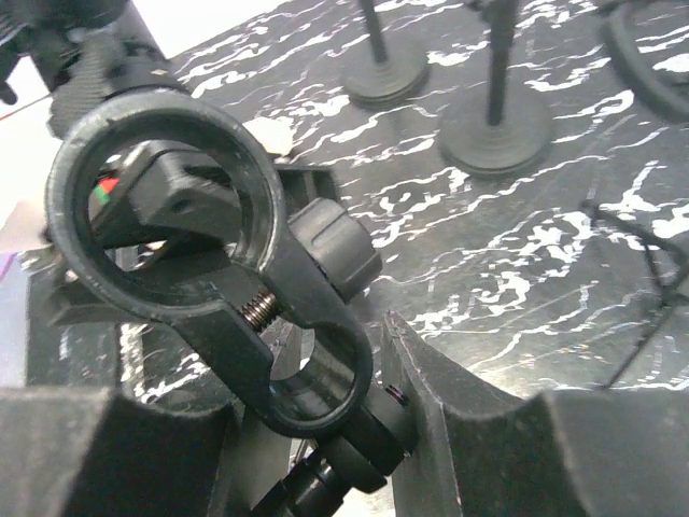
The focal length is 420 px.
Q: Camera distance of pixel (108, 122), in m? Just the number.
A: 0.059
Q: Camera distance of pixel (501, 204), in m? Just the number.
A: 0.407
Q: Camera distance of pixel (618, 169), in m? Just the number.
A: 0.388
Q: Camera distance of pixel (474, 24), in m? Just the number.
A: 0.505
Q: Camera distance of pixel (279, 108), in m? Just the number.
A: 0.541
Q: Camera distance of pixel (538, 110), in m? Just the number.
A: 0.417
